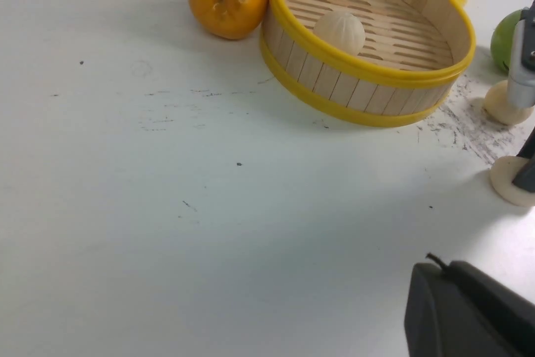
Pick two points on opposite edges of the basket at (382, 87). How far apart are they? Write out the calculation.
True span ≈ 19.8 cm
Edges: (266, 63), (469, 63)
Span in the image = 469 − 266 = 203 px
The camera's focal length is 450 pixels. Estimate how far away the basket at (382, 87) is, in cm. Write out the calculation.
Distance from the camera = focal length × true span ÷ span in the image = 450 × 19.8 ÷ 203 = 43.9 cm
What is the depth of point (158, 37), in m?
0.462
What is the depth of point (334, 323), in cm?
32.0
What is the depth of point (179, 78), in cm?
43.3
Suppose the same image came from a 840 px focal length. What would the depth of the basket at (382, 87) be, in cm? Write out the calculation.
Distance from the camera = focal length × true span ÷ span in the image = 840 × 19.8 ÷ 203 = 81.9 cm
